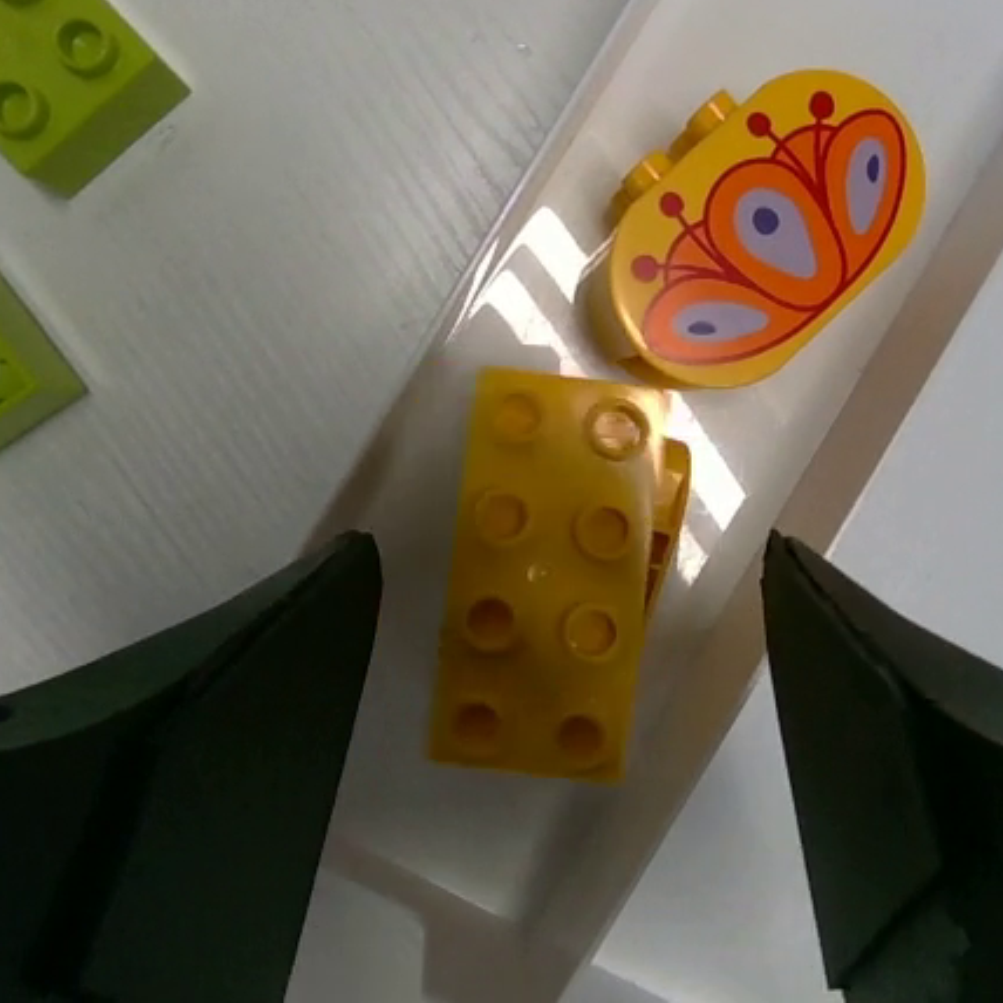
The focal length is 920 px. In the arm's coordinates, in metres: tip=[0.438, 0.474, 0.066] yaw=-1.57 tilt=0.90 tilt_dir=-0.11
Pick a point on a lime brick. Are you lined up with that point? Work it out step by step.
Lime brick: at (22, 43)
Going straight down, the gripper lands at: (568, 556)
Error right in the image ≈ -0.093 m
Error up in the image ≈ 0.086 m
Image right, in the arm's axes = (cos(yaw), sin(yaw)) = (cos(-1.57), sin(-1.57)) = (0.001, -1.000)
Image up, in the arm's axes = (-sin(yaw), cos(yaw)) = (1.000, 0.001)
Move = error right × image right + error up × image up = -0.093 × (0.001, -1.000) + 0.086 × (1.000, 0.001) = (0.086, 0.093) m
Goal = tip + move = (0.438, 0.474) + (0.086, 0.093) = (0.524, 0.567) m
Distance to move = √(0.086² + 0.093²) = 0.127 m
Lined up (within 0.02 m)? 0.127 ≥ 0.02, so no
